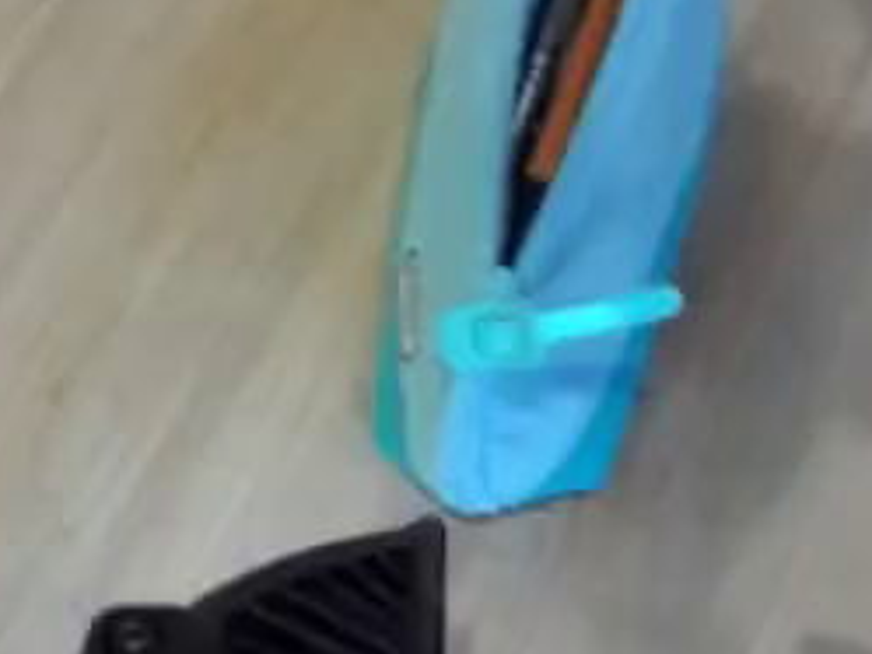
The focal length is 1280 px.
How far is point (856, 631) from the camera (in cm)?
38.5
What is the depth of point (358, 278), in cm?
42.8
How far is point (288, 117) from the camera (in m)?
0.447
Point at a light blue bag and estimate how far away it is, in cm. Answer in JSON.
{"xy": [513, 354], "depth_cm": 31.5}
